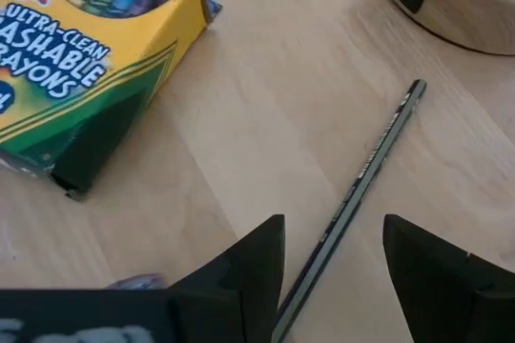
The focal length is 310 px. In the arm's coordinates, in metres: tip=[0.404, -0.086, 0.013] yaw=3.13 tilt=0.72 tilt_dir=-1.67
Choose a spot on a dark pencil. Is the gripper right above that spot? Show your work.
Dark pencil: pixel (367, 175)
Spot straight below the gripper: (325, 235)
Error right in the picture ≈ 0.020 m
Error up in the picture ≈ 0.027 m
Picture right, in the arm's axes = (cos(yaw), sin(yaw)) = (cos(3.13), sin(3.13)) = (-1.000, 0.012)
Picture up, in the arm's axes = (-sin(yaw), cos(yaw)) = (-0.012, -1.000)
Move = error right × picture right + error up × picture up = 0.020 × (-1.000, 0.012) + 0.027 × (-0.012, -1.000) = (-0.020, -0.027) m
Goal = tip + move = (0.404, -0.086) + (-0.020, -0.027) = (0.384, -0.113) m
Distance to move = √((-0.020)² + (-0.027)²) = 0.034 m
Lined up (within 0.02 m)? 0.034 ≥ 0.02, so no
